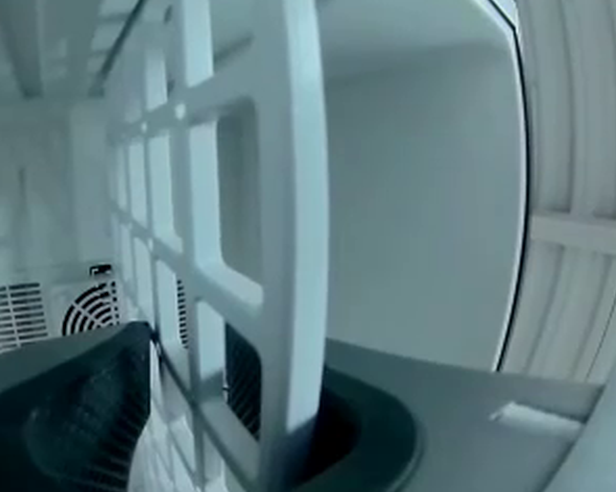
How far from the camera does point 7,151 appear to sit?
13.7 centimetres

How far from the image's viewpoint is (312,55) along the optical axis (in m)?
0.04

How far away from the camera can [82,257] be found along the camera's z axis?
19.5cm

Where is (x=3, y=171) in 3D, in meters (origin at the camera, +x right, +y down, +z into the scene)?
(-0.197, -0.040, 0.139)

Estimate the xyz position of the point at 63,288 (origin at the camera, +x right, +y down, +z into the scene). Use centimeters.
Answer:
(-17.4, 4.1, 18.9)

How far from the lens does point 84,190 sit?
0.18 m

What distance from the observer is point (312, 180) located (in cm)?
4.6

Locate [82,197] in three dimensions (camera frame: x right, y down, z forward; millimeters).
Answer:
(-158, -29, 184)

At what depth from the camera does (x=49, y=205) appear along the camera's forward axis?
0.17m

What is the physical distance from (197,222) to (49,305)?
20.3cm

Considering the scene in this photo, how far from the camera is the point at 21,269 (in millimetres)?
165

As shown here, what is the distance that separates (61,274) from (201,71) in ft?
0.69

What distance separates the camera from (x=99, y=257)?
203 mm

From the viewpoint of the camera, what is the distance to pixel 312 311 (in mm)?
53
